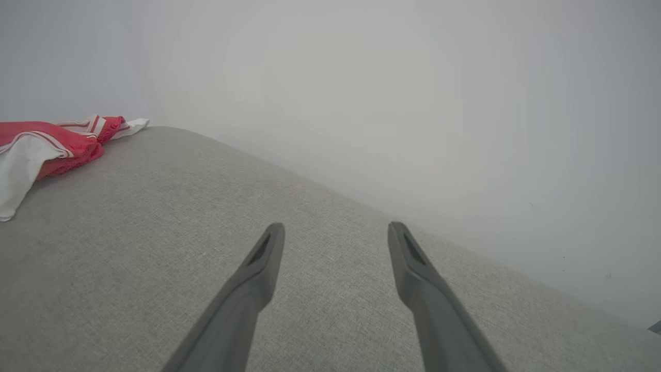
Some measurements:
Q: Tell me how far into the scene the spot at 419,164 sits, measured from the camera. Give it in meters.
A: The depth is 0.445 m.
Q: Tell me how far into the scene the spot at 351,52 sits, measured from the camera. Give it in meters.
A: The depth is 0.413 m.
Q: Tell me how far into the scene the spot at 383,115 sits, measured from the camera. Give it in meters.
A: The depth is 0.437 m.
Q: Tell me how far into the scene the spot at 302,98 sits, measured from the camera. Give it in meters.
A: The depth is 0.500 m.
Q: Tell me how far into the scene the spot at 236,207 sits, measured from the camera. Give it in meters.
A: The depth is 0.325 m.
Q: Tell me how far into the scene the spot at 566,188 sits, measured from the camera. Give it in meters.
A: The depth is 0.356 m.
